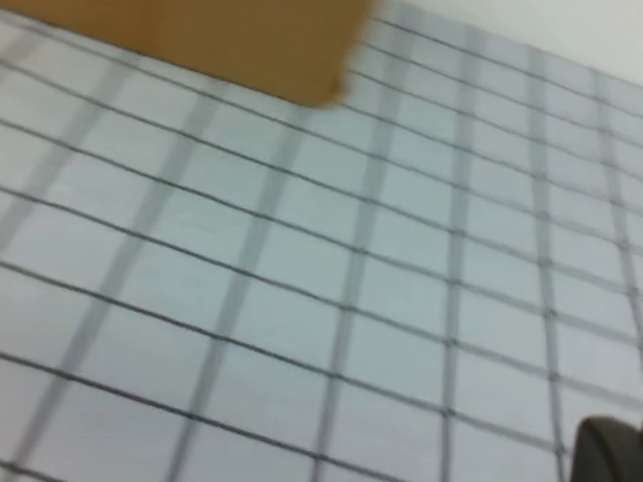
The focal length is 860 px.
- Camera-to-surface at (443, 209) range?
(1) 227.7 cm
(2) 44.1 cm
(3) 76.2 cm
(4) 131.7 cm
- (2)
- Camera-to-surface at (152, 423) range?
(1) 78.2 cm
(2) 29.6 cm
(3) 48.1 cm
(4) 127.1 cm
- (2)
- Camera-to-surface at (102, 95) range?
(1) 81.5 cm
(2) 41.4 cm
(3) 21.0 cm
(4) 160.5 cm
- (2)
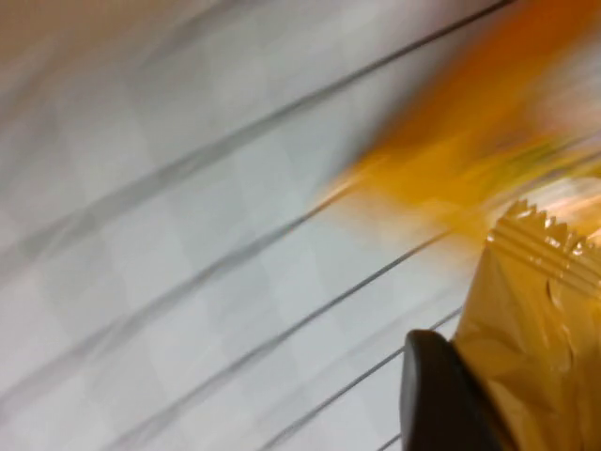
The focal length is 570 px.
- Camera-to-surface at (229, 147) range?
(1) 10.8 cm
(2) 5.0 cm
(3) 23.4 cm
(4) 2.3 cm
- (3)
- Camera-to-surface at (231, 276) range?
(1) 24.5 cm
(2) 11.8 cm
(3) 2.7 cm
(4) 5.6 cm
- (1)
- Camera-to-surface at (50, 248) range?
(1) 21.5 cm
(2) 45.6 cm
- (1)
